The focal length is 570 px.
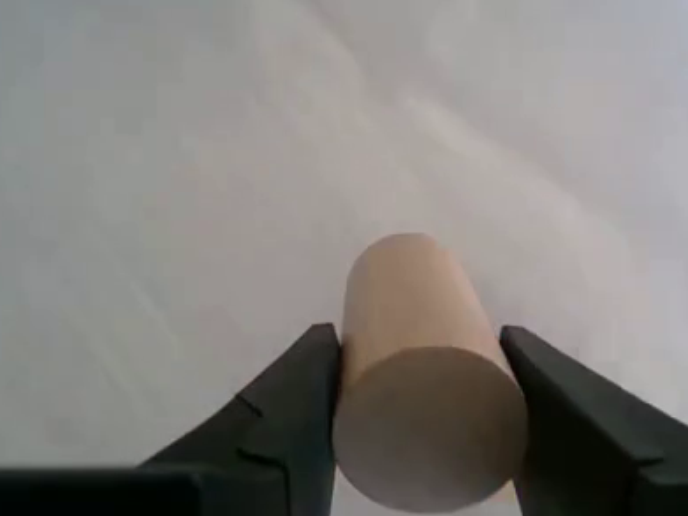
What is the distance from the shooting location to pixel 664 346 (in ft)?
0.713

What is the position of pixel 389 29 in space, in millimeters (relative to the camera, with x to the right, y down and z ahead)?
(21, -104, 257)

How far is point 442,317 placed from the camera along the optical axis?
0.090 meters

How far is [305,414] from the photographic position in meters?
0.068

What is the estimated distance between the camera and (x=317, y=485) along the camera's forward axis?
0.246ft

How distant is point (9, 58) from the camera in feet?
0.999

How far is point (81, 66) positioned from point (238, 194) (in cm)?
11.3

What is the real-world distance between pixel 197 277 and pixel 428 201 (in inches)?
4.39

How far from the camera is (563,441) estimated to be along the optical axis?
0.076 m

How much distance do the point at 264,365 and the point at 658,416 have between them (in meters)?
0.203

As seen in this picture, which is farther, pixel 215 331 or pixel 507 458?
pixel 215 331

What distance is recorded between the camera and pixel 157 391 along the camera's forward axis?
26.6 cm

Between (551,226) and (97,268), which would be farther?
(97,268)

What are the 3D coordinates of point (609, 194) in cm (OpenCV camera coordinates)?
(10.9, -2.6, 22.8)

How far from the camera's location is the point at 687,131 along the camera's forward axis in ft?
0.732

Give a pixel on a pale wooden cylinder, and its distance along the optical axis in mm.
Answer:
[419, 370], 81 mm

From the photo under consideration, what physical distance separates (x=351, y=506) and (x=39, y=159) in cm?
22.8
